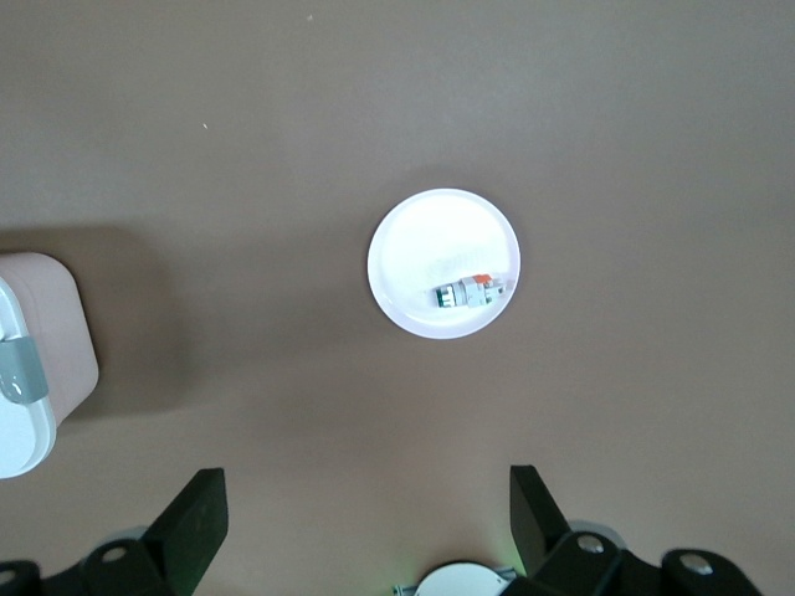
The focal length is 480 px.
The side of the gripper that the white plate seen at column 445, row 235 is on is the right.
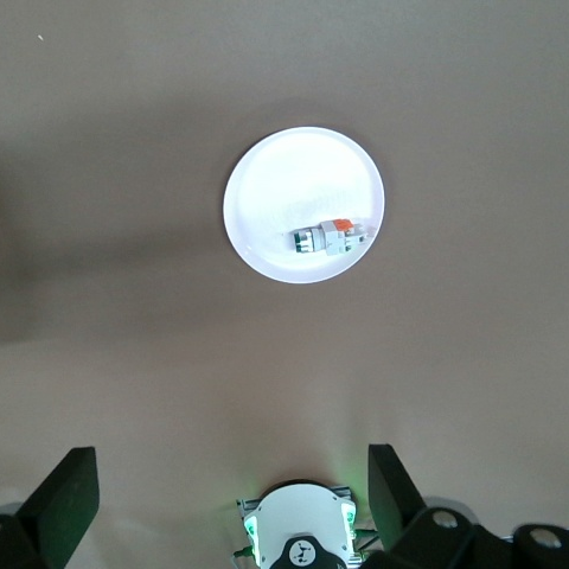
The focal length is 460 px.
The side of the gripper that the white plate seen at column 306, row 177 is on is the right.
